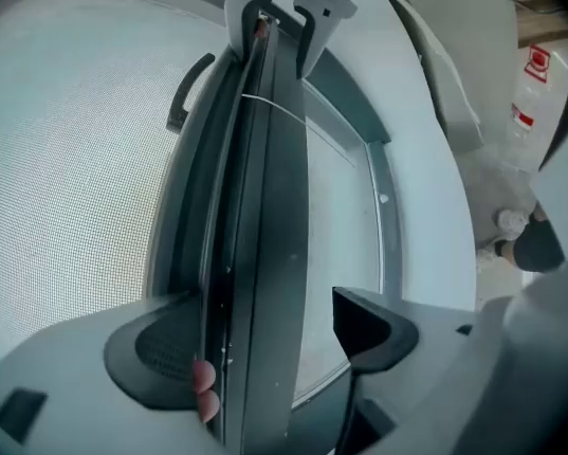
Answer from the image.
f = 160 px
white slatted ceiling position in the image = Not in this picture
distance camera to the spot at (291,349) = 0.145 meters
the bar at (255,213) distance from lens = 0.127 meters
